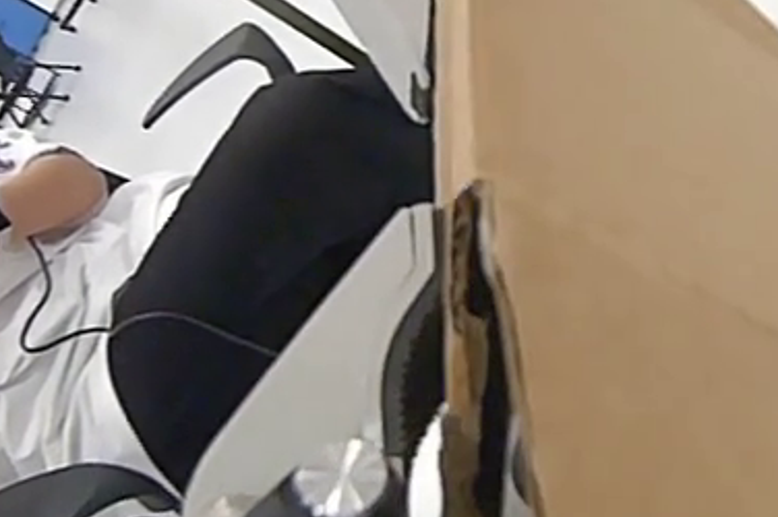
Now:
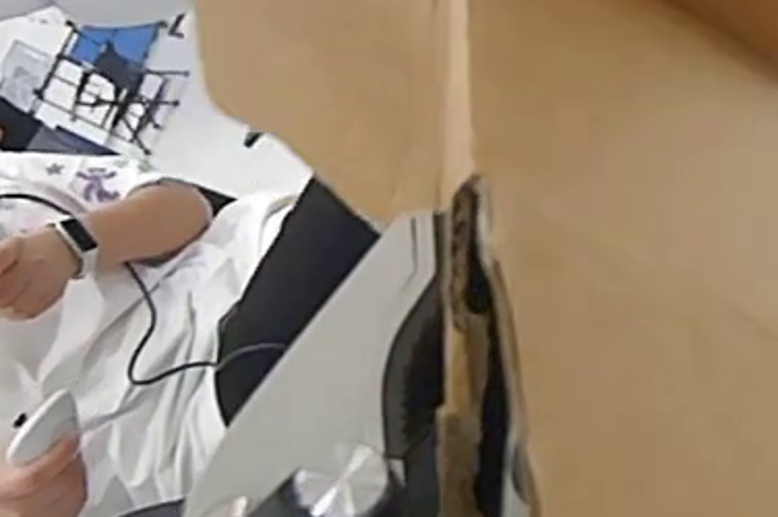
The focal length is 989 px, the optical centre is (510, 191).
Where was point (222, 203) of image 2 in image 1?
[117, 182]
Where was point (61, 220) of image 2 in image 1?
out of view
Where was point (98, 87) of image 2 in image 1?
out of view
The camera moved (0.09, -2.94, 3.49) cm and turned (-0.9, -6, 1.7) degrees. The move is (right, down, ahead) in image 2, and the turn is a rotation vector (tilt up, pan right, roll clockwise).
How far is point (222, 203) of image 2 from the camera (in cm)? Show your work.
Same point in image 1: (117, 182)
Lens distortion: small
Corrected for the turn = (117, 182) rotated by (0.9, 6, -1.7) degrees = (232, 177)
Parallax in y = 177 - 203 = -26 px
Pixels from centre = 177 - 191 = -14 px
Depth = (focal length × move down - pixels from centre × move ahead) / parallax = (989 × (-2.94) - (-14) × 3.49) / (-26) = (-2907.66 - (-48.86)) / (-26) = -2858.8 / (-26) = 110.0 cm
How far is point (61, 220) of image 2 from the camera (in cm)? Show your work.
Same point in image 1: out of view, so can't triangulate
Depth by eye ≈ 95.5 cm
